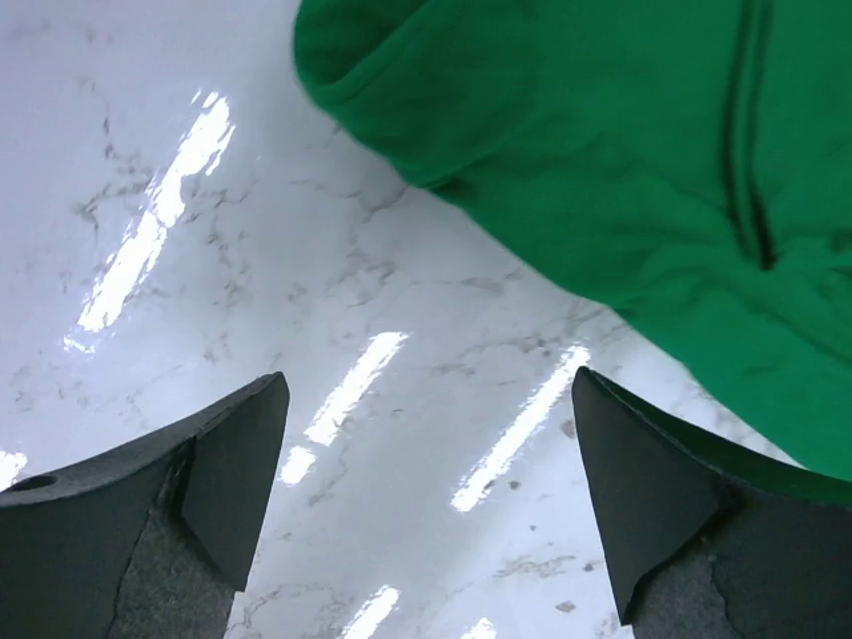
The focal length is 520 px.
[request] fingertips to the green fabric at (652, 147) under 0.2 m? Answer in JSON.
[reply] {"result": true}
